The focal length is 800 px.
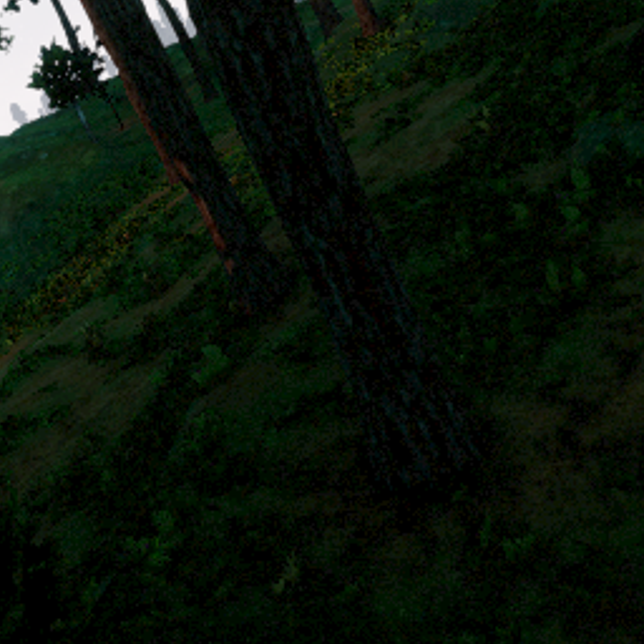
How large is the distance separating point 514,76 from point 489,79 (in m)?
1.34

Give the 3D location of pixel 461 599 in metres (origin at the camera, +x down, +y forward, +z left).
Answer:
(2.18, 6.44, -1.03)

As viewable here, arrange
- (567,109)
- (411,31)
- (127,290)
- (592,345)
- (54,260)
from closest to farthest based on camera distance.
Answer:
(592,345) < (567,109) < (127,290) < (411,31) < (54,260)

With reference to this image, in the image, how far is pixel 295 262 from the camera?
1509cm

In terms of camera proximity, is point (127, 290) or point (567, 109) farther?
point (127, 290)

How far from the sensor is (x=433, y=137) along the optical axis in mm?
20341

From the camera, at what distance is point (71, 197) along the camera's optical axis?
123ft

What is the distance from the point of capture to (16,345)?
2608 centimetres

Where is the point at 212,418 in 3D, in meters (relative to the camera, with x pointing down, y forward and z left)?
(1.25, 10.21, 1.47)

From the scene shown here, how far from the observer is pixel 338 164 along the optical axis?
22.8 feet

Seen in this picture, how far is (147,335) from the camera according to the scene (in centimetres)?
1900

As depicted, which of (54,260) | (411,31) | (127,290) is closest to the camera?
(127,290)

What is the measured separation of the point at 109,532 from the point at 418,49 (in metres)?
22.0

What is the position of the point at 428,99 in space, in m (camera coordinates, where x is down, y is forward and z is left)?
(-6.28, 23.83, -2.79)

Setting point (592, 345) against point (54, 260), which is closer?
point (592, 345)

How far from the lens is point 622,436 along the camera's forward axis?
7557 millimetres

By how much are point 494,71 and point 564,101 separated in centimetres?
595

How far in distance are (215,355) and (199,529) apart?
3972 millimetres

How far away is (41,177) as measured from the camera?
40639 millimetres

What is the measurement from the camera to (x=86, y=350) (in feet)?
66.3

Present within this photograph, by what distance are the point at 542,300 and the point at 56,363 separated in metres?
14.0

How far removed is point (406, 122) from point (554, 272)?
13.5m
